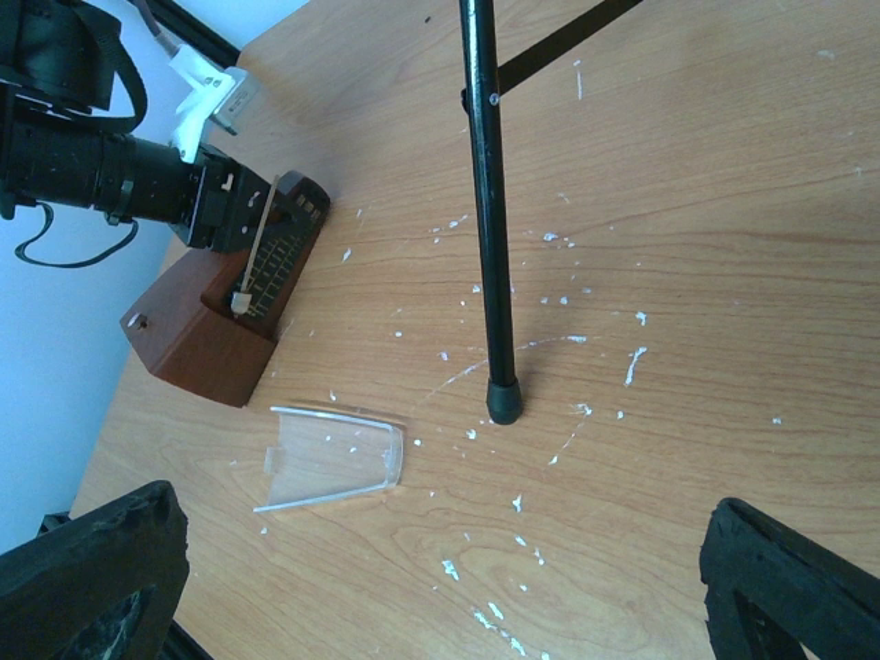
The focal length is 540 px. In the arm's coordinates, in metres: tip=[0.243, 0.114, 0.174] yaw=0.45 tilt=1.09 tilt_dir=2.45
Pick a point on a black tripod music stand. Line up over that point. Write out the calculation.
Black tripod music stand: at (490, 79)
Going straight down, the gripper lands at: (713, 554)
Gap right in the picture ≈ -0.016 m
Gap up in the picture ≈ 0.168 m
Picture right, in the arm's axes = (cos(yaw), sin(yaw)) = (cos(0.45), sin(0.45)) = (0.900, 0.435)
Picture up, in the arm's axes = (-sin(yaw), cos(yaw)) = (-0.435, 0.900)
Move = gap right × picture right + gap up × picture up = -0.016 × (0.900, 0.435) + 0.168 × (-0.435, 0.900) = (-0.087, 0.144) m
Goal = tip + move = (0.243, 0.114) + (-0.087, 0.144) = (0.156, 0.258) m
Distance to move = √((-0.087)² + 0.144²) = 0.168 m
Lined up before moving (within 0.02 m)? 0.168 ≥ 0.02, so no
